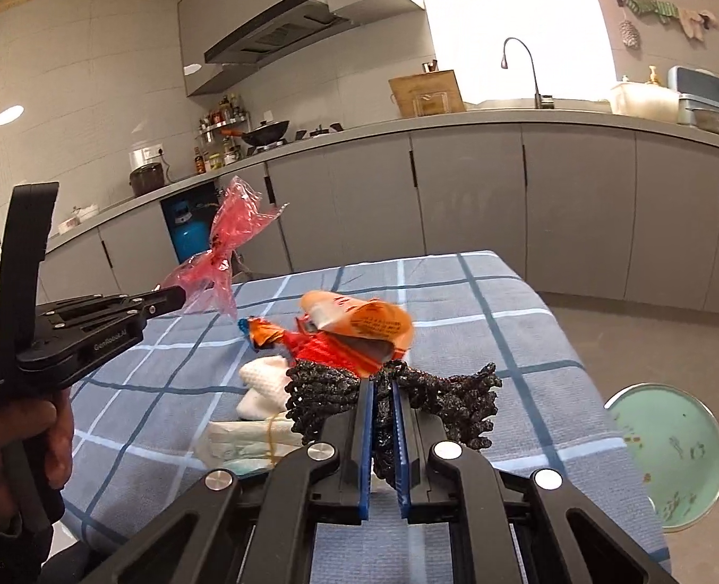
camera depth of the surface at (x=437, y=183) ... 120 centimeters
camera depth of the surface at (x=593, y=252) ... 98 centimeters
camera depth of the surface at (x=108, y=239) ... 128 centimeters
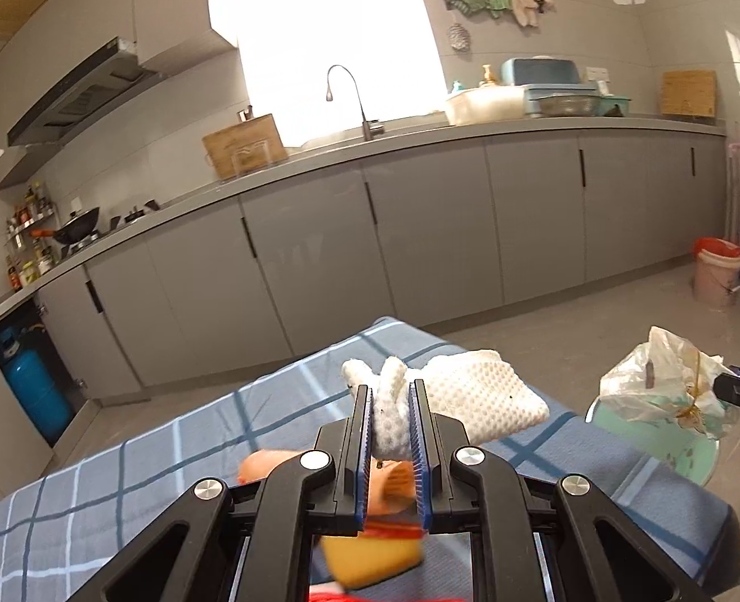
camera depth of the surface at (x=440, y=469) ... 7 centimeters
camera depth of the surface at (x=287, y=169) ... 105 centimeters
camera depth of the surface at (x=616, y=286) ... 133 centimeters
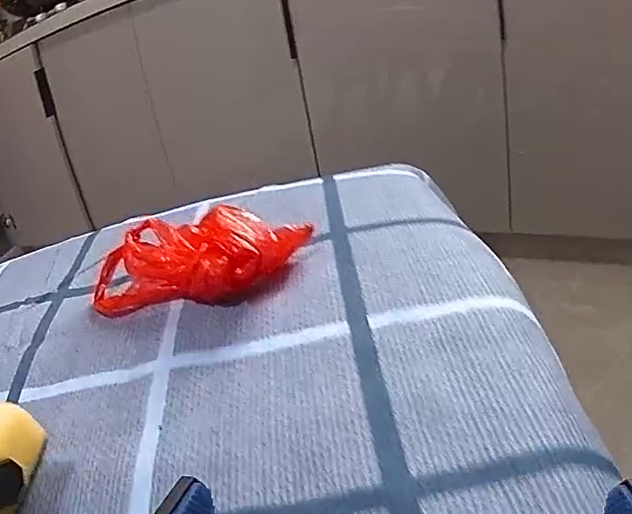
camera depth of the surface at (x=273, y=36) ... 113 centimeters
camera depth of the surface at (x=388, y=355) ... 25 centimeters
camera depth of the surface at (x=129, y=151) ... 145 centimeters
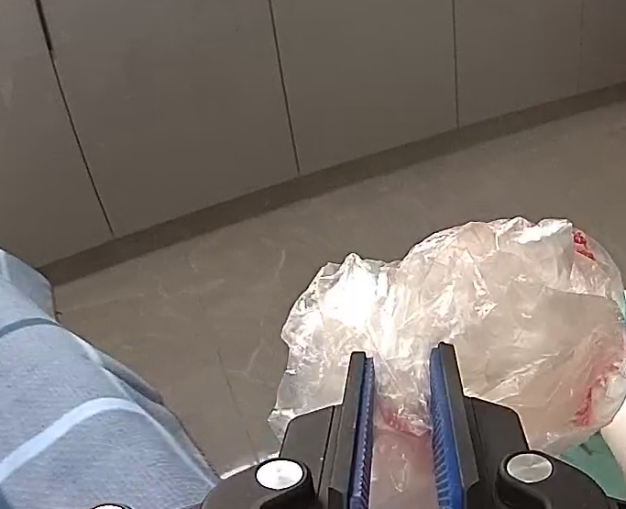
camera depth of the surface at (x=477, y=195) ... 122 centimeters
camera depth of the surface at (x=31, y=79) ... 92 centimeters
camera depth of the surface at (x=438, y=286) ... 14 centimeters
